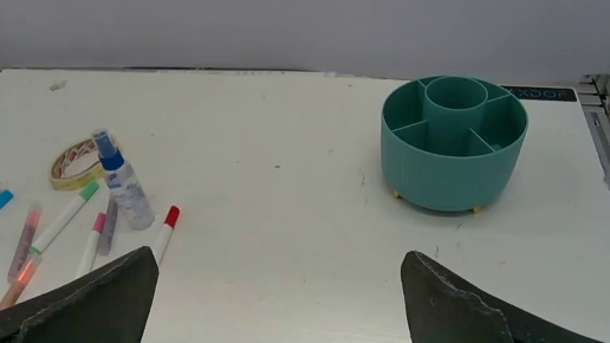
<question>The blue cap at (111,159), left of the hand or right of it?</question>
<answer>Left</answer>
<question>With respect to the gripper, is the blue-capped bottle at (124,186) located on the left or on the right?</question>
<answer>Left</answer>
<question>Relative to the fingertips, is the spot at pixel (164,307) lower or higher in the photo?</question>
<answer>Lower</answer>
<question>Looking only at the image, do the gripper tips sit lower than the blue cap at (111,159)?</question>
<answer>Yes</answer>
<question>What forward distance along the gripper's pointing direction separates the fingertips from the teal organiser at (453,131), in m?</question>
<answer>About 0.279 m</answer>
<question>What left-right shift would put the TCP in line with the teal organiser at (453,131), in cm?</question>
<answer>Right: 16.4 cm</answer>
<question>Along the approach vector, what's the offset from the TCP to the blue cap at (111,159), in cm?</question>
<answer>About 25.9 cm</answer>
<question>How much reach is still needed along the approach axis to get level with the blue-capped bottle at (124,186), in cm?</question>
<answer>About 25.2 cm</answer>
